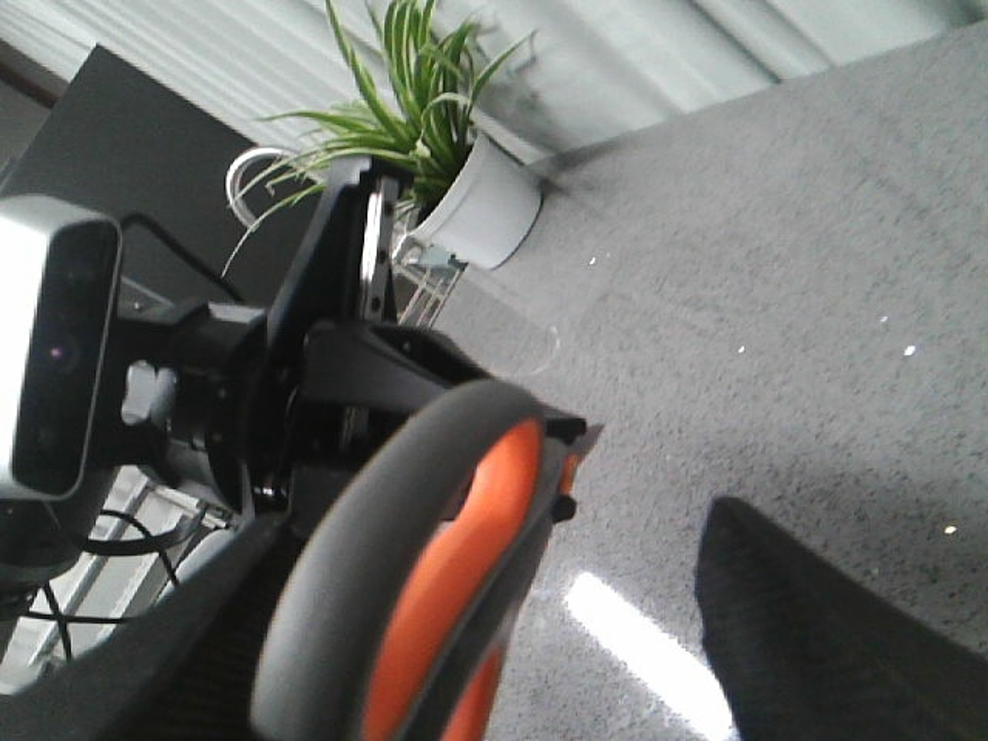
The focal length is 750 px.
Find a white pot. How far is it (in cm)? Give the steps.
Pixel: (485, 215)
Edges: (454, 253), (518, 164)
Apparent size = sqrt((518 - 454)^2 + (253 - 164)^2) = 110 px
Actual size: about 15.0 cm
Depth = focal length * actual size / apparent size = 750 * 15.0 / 110 = 102.3 cm
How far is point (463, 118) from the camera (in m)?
0.942
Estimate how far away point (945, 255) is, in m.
0.440
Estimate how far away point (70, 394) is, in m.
0.194
